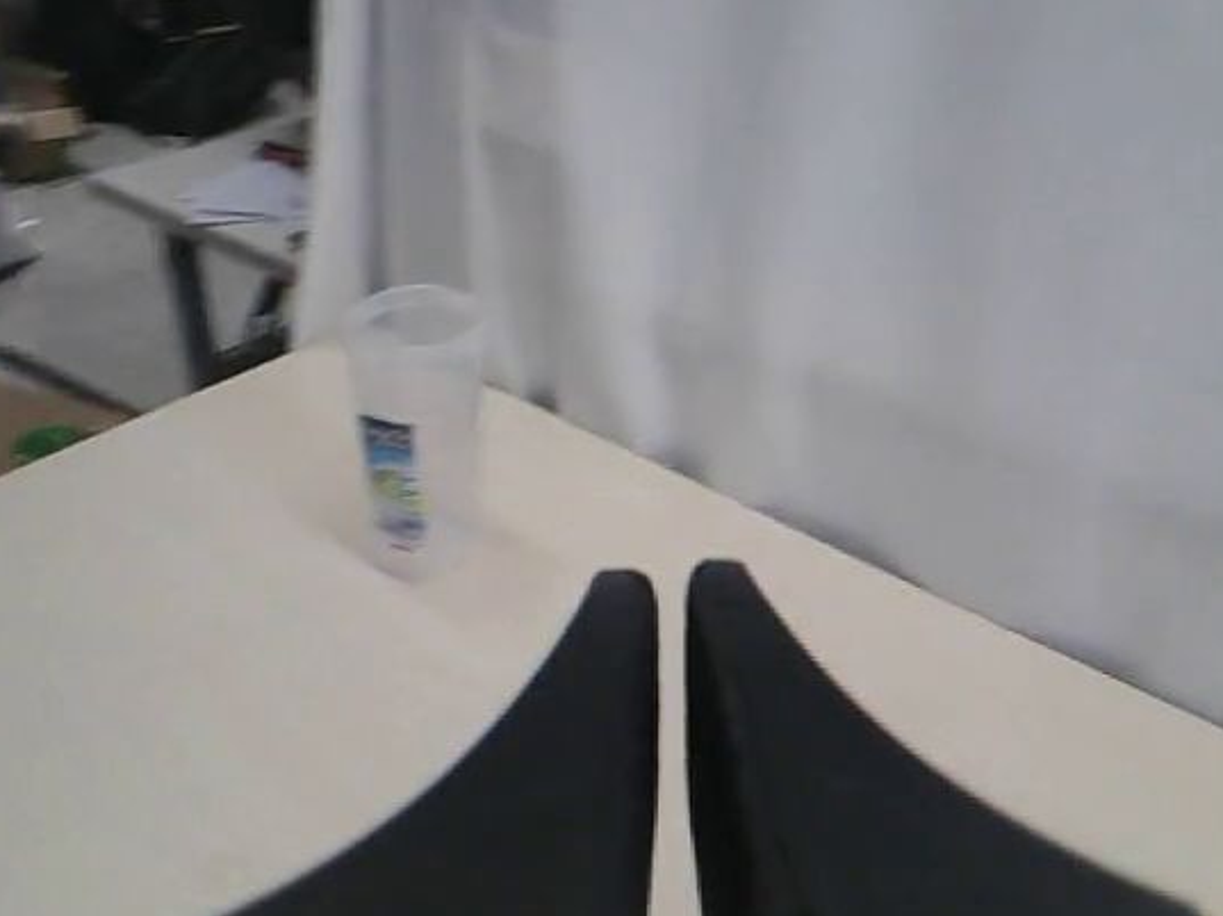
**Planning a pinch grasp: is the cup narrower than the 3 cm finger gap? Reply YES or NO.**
NO

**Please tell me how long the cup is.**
18.5 cm

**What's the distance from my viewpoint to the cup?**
68.4 cm

